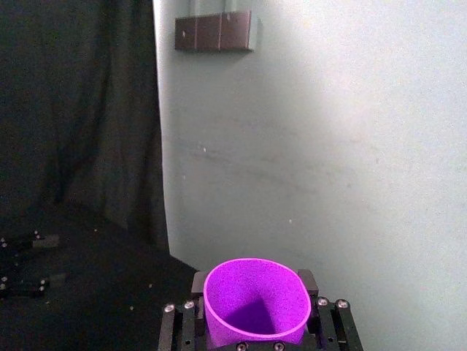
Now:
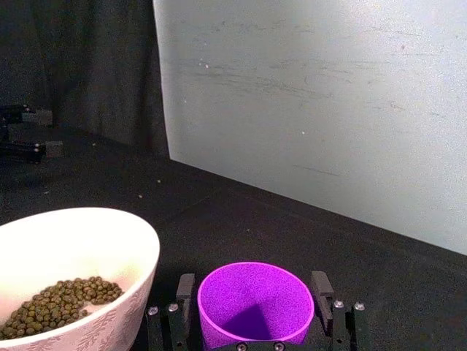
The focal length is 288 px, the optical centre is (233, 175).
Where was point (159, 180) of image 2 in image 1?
[150, 285]
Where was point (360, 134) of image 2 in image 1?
[341, 230]
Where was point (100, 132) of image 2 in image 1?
[103, 204]
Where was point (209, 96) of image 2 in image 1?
[206, 176]
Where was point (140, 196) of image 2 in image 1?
[131, 306]
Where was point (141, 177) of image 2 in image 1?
[134, 279]
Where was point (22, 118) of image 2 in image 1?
[32, 245]
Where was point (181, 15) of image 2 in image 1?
[183, 103]
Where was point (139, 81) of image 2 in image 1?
[142, 159]
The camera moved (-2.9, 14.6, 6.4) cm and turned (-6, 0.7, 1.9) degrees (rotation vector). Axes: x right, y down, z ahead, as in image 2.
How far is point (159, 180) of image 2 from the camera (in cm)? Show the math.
Same point in image 1: (150, 285)
Lens distortion: small
Corrected for the turn = (150, 285) rotated by (6, -0.7, -1.9) degrees = (152, 255)
Disparity in y = 255 - 180 = 75 px
Pixels from centre = 255 - 175 = 80 px
Depth = (focal length * move down - pixels from centre * move ahead) / disparity = (288 * 14.6 - 80 * 6.4) / 75 = (4204.8 - 512) / 75 = 3692.8 / 75 = 49.2 cm
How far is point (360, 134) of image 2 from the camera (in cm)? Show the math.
Same point in image 1: (341, 230)
Lens distortion: small
Corrected for the turn = (341, 230) rotated by (6, -0.7, -1.9) degrees = (337, 196)
Disparity in y = 196 - 134 = 62 px
Pixels from centre = 196 - 175 = 21 px
Depth = (focal length * move down - pixels from centre * move ahead) / disparity = (288 * 14.6 - 21 * 6.4) / 62 = (4204.8 - 134.4) / 62 = 4070.4 / 62 = 65.7 cm
